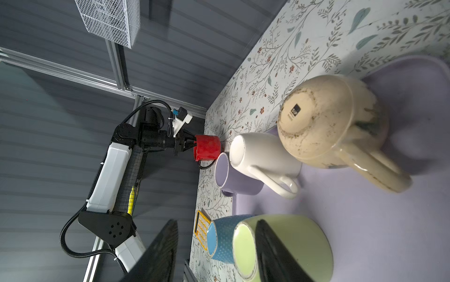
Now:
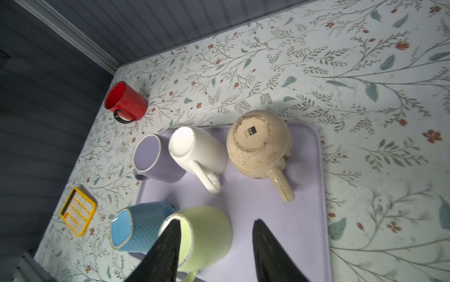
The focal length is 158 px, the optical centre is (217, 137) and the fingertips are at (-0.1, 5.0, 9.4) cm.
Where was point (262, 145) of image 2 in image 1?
[311, 121]
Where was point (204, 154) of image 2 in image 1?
[263, 156]
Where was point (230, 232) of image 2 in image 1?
[326, 246]
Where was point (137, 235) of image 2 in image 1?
[223, 245]
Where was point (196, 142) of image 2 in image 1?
[247, 146]
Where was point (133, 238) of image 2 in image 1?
[219, 248]
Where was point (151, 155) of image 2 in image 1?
[225, 171]
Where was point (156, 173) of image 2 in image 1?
[236, 187]
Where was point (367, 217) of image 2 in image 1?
out of view
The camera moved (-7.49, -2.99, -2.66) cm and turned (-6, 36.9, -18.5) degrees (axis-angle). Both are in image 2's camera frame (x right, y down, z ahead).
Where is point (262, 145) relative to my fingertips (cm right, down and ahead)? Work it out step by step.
Match in image 1: (311, 121)
Lens distortion: small
Corrected for the turn = (311, 121) rotated by (6, -36.9, 18.5) degrees = (204, 119)
Parallax in x = 204 - 262 = -58 px
Pixels from centre = 204 - 217 = -13 px
Depth = (focal length * move right - pixels from centre * move ahead) / parallax = (158 * (-7.49) - (-13) * (-2.66)) / (-58) = (-1183.42 - 34.58) / (-58) = -1218 / (-58) = 21.0 cm
Right of the camera ≈ 6.1 cm
Down from the camera ≈ 1.0 cm
From the fingertips = (right, down, depth) - fingertips = (6.1, 1.0, 21.0) - (-0.1, 5.0, 9.4) = (6.2, -4.0, 11.6) cm
Between the fingers? no
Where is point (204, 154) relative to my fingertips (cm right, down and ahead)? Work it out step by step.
Match in image 1: (263, 156)
Lens distortion: small
Corrected for the turn = (263, 156) rotated by (6, -36.9, 18.5) degrees = (153, 136)
Parallax in x = 153 - 204 = -51 px
Pixels from centre = 153 - 217 = -64 px
Depth = (focal length * move right - pixels from centre * move ahead) / parallax = (158 * (-7.49) - (-64) * (-2.66)) / (-51) = (-1183.42 - 170.24) / (-51) = -1353.66 / (-51) = 26.5 cm
Right of the camera ≈ -2.0 cm
Down from the camera ≈ 2.7 cm
From the fingertips = (right, down, depth) - fingertips = (-2.0, 2.7, 26.5) - (-0.1, 5.0, 9.4) = (-1.9, -2.3, 17.1) cm
Between the fingers? no
